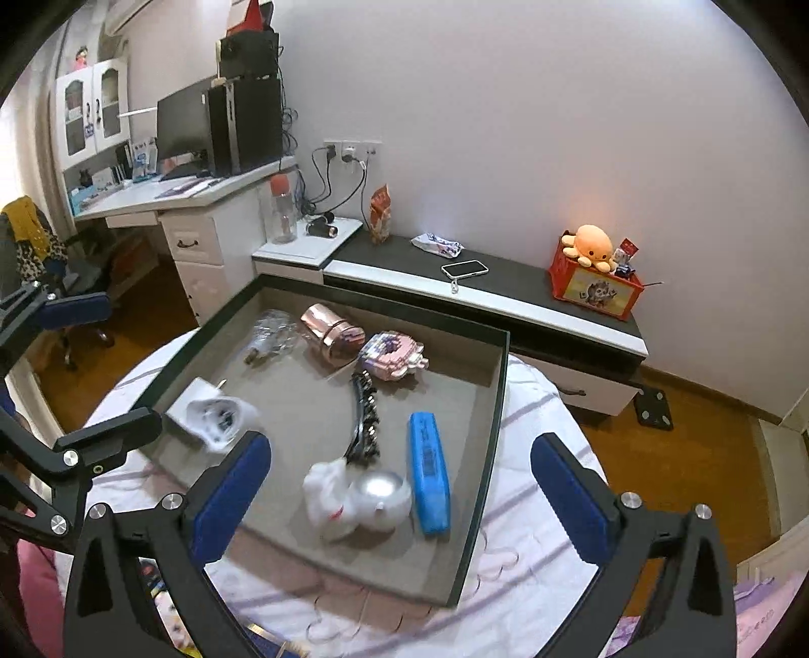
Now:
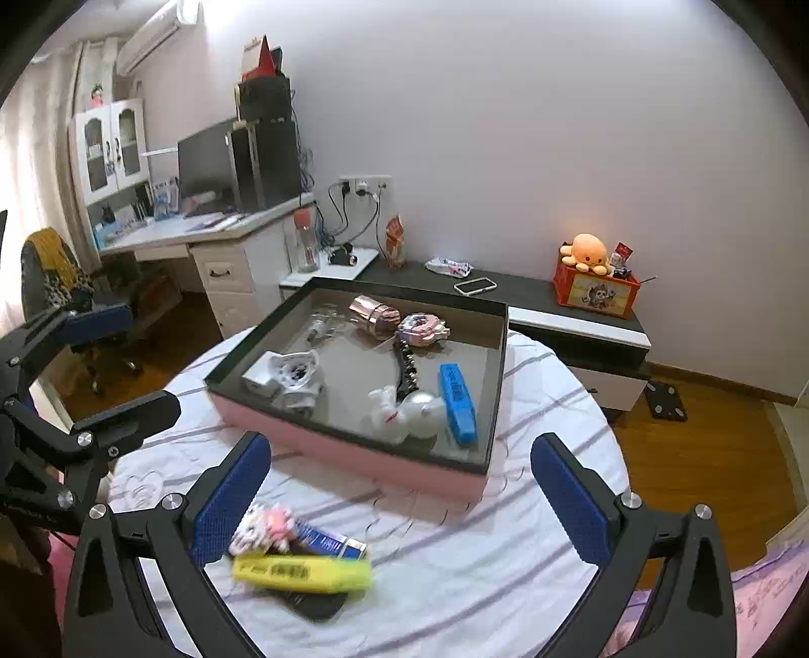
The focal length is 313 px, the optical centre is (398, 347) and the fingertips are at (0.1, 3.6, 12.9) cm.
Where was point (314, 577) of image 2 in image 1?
out of view
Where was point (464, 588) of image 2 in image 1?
out of view
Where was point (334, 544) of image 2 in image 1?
[269, 647]
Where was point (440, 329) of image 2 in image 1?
[416, 360]
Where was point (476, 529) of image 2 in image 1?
[436, 639]
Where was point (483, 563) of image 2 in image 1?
out of view
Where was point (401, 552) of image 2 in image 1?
[347, 656]
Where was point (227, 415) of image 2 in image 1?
[153, 460]
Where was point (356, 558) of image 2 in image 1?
out of view
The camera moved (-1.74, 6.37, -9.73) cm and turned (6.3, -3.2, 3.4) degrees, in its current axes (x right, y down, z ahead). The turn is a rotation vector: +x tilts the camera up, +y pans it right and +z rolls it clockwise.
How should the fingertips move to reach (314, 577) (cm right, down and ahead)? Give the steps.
Match in image 1: out of view, so can't triangulate
Estimated depth ~ 16.2 cm
Right of the camera ~ -5.7 cm
Down from the camera ~ 15.5 cm
From the fingertips = (right, down, depth) - fingertips = (-5.7, 15.5, 16.2) - (0.1, 3.6, 12.9) = (-5.8, 11.9, 3.3) cm
Would closing now pinch that exact spot? no
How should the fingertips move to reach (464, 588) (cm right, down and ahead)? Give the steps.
Match in image 1: out of view, so can't triangulate
Estimated depth ~ 17.2 cm
Right of the camera ~ 4.8 cm
Down from the camera ~ 17.4 cm
From the fingertips = (right, down, depth) - fingertips = (4.8, 17.4, 17.2) - (0.1, 3.6, 12.9) = (4.7, 13.8, 4.3) cm
Would closing now pinch that exact spot? no
